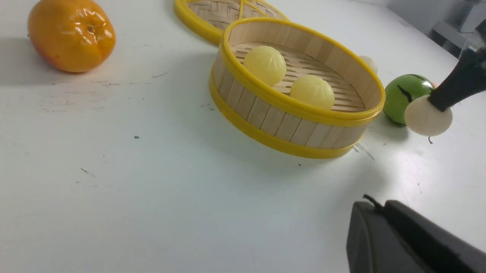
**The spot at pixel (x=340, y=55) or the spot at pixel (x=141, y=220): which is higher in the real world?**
the spot at pixel (x=340, y=55)

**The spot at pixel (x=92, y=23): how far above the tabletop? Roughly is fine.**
about 0.06 m

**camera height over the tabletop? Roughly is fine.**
about 0.24 m

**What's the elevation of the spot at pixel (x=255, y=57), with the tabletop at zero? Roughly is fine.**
about 0.06 m

